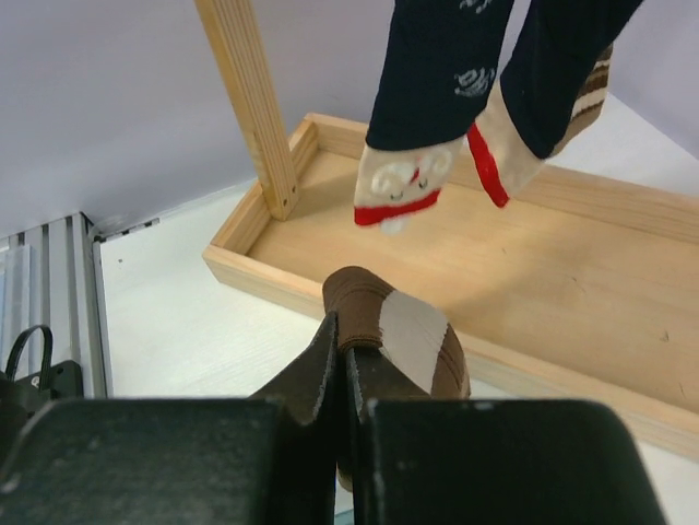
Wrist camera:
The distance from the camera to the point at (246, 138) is 16.0 inches.
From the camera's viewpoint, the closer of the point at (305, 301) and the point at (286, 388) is the point at (286, 388).
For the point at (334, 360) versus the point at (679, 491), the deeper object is the point at (679, 491).
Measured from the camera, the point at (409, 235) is 18.7 inches away.
